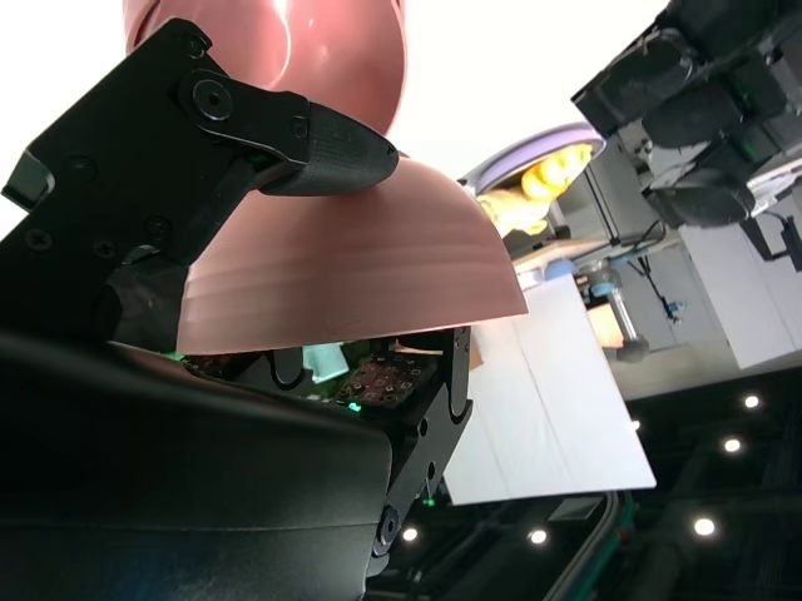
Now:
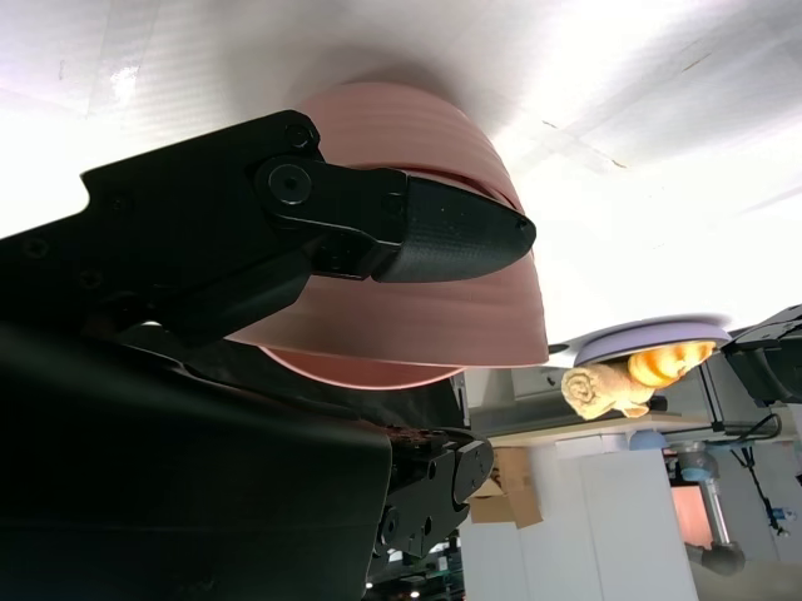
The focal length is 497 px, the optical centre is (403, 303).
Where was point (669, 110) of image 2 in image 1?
out of view
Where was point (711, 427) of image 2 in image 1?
[609, 243]
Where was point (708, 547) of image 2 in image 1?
[621, 345]
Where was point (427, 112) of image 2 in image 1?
out of view
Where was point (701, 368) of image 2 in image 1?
[593, 192]
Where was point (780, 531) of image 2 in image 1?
[675, 320]
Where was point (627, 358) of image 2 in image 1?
[519, 178]
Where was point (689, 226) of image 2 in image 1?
[545, 22]
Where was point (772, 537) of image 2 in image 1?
[670, 326]
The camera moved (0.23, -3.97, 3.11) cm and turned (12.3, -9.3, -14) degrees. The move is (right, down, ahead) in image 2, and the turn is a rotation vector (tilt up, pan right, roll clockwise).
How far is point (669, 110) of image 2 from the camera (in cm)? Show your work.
Match in image 1: out of view, so can't triangulate
Estimated depth ≈ 23.8 cm
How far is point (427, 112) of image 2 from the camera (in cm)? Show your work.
Match in image 1: out of view, so can't triangulate
Estimated depth ≈ 16.0 cm
